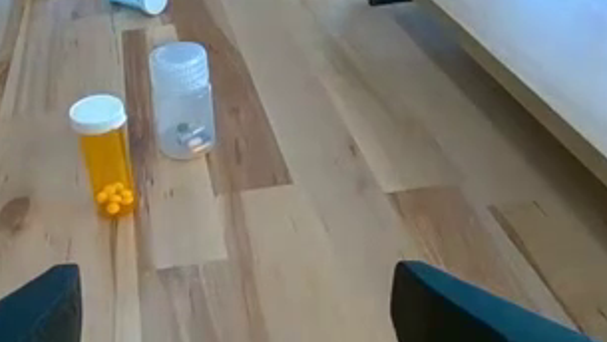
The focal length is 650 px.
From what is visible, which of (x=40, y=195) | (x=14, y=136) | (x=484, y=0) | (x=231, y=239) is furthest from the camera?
(x=484, y=0)

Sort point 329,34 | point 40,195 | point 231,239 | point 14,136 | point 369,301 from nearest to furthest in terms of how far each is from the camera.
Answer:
point 369,301 → point 231,239 → point 40,195 → point 14,136 → point 329,34

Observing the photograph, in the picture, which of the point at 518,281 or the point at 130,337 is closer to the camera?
the point at 130,337

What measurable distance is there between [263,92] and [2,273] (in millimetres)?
211

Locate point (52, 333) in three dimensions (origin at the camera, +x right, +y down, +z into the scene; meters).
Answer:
(-0.033, 0.022, 0.081)

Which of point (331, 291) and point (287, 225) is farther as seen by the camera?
point (287, 225)

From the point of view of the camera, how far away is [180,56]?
347mm

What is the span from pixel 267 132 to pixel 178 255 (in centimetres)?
11.6

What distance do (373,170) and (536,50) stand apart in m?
0.112

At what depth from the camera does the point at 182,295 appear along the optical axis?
0.289m

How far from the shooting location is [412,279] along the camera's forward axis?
10.2 centimetres

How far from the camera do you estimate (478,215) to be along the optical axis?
340mm

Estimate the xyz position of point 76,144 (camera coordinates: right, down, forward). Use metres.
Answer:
(-0.141, -0.017, 0.384)

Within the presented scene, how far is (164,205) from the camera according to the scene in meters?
0.340

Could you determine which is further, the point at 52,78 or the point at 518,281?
the point at 52,78

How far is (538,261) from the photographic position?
315 mm

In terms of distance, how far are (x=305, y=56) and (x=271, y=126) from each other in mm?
96

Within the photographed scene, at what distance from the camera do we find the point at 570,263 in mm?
315

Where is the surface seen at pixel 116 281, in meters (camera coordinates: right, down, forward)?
(-0.088, 0.052, 0.294)

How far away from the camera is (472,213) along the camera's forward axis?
34.1 cm

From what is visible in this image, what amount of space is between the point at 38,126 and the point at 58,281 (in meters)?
0.341

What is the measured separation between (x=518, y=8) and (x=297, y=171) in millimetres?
179

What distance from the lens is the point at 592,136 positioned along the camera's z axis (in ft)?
1.037
